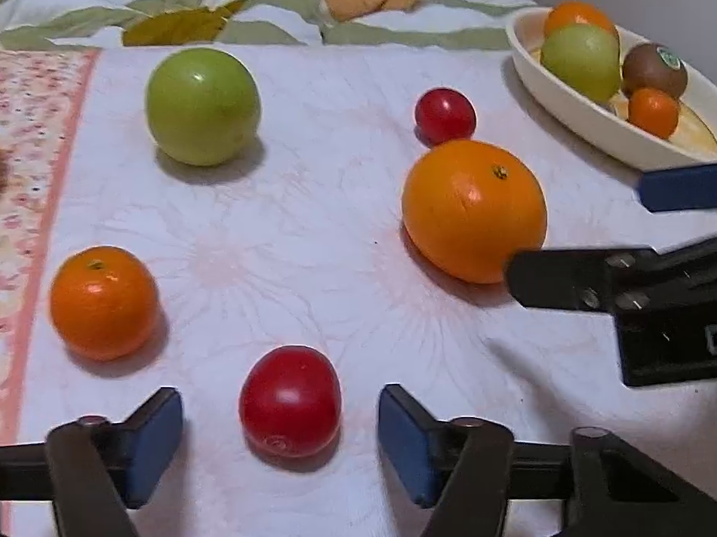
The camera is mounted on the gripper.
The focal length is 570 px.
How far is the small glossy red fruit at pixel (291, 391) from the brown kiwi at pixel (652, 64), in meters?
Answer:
About 0.358 meters
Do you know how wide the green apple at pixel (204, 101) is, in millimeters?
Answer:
About 49 millimeters
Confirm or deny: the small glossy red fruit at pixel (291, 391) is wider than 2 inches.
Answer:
No
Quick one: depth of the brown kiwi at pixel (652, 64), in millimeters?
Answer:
About 319 millimeters
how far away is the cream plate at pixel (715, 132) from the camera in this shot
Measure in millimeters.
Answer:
About 321 millimeters
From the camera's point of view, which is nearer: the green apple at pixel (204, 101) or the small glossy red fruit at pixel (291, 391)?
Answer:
The small glossy red fruit
